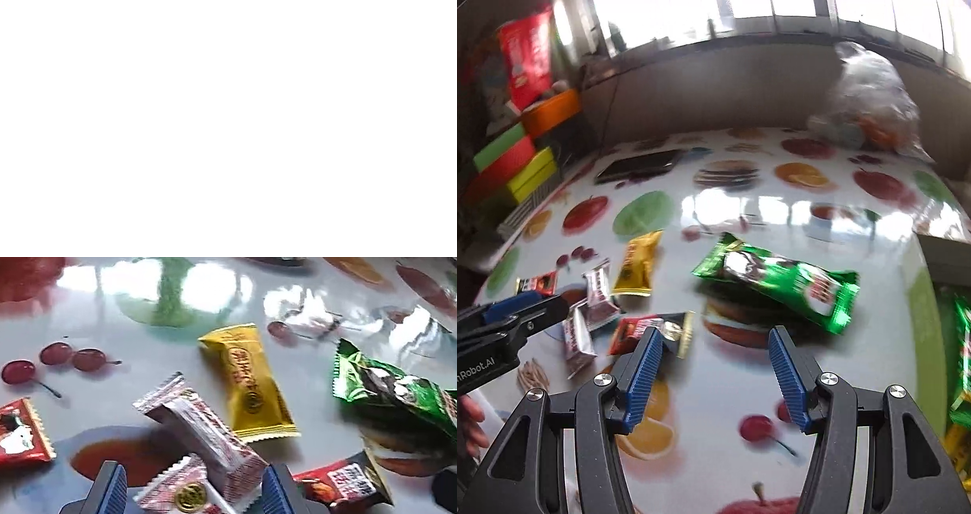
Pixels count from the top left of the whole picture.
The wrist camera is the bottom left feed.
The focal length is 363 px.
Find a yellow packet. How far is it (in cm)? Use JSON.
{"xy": [247, 384], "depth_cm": 18.8}
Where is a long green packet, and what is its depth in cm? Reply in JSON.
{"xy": [405, 396], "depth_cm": 20.7}
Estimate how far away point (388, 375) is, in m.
0.220
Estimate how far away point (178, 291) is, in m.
0.253
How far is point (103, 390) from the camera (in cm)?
19.0
